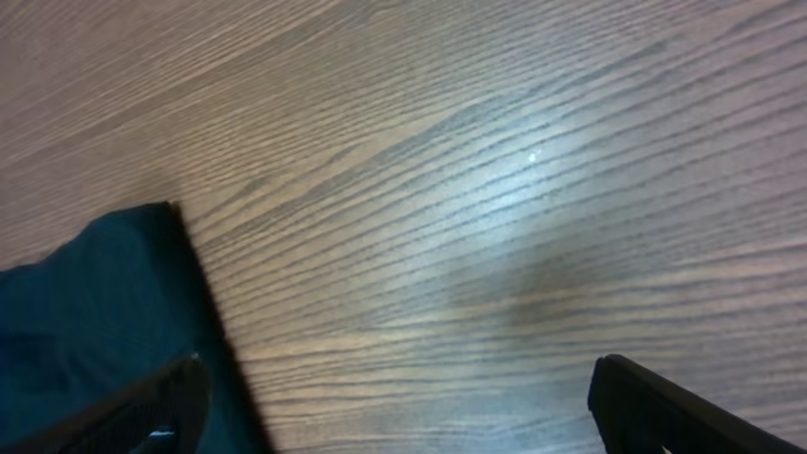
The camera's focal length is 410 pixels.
**Question:** side-to-side offset of the black fabric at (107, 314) from fingertips
Use cm.
**Answer:** 23.4 cm left

**Question:** What's the approach distance from the fingertips to the black fabric? Use cm.
**Answer:** 19.1 cm

